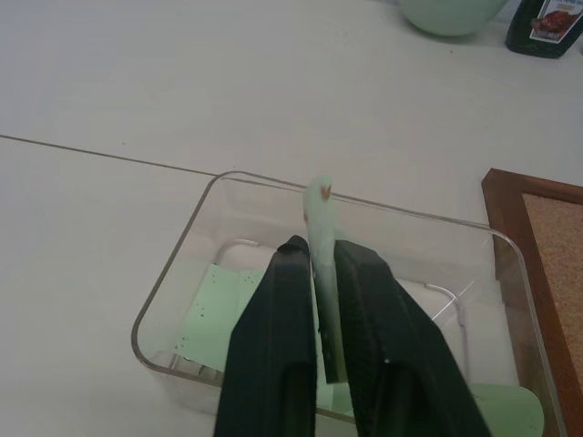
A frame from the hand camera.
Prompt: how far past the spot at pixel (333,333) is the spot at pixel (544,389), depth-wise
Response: With the spot at pixel (333,333) set to zero depth, the spot at pixel (544,389) sits at 8.9 cm.

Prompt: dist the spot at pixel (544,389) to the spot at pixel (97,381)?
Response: The spot at pixel (544,389) and the spot at pixel (97,381) sit about 21.3 cm from each other.

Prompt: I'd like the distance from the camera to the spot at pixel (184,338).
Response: From the viewpoint of this photo, the spot at pixel (184,338) is 17.2 cm away.

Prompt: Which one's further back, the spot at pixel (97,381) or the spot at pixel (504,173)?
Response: Between the spot at pixel (504,173) and the spot at pixel (97,381), the one that lies farther from the camera is the spot at pixel (504,173).

